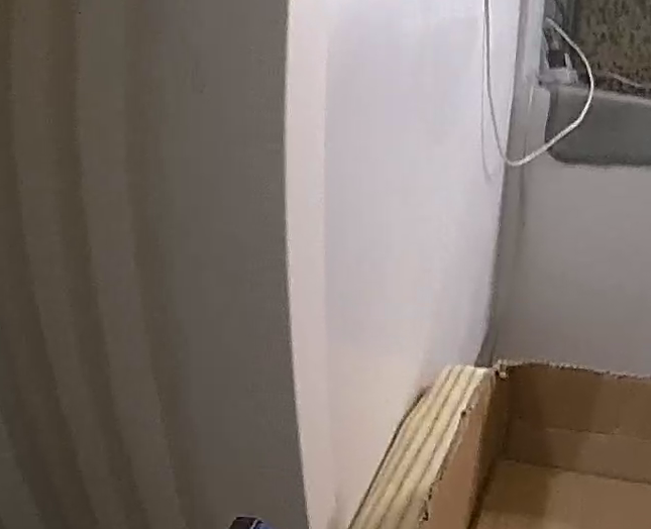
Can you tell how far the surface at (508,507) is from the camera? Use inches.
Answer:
11.2in
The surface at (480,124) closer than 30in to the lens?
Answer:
yep
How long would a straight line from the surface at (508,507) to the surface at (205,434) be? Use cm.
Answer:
15.6cm
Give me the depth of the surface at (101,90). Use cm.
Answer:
21.2cm
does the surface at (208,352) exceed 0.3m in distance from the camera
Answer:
nope
